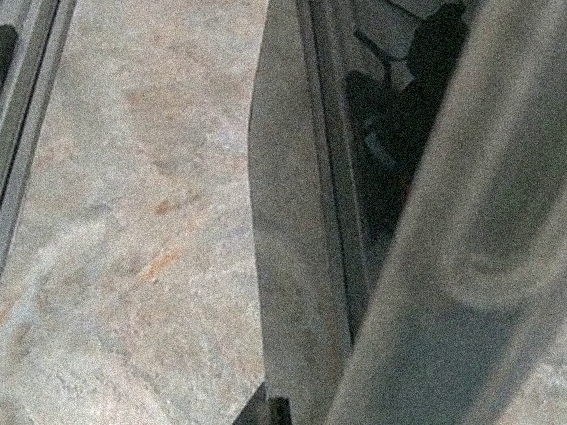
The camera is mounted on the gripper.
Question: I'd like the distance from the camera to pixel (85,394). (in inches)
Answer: 13.4 inches

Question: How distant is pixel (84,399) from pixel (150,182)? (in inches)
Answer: 5.7 inches

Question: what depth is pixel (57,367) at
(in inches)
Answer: 13.9 inches

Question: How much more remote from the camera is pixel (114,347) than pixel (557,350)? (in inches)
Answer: 1.9 inches

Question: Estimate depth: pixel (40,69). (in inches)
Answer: 21.5 inches

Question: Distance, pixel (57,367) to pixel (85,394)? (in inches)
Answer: 1.0 inches

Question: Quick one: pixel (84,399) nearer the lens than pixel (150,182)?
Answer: Yes

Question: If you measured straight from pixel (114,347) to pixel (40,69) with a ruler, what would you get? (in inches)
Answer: 11.4 inches

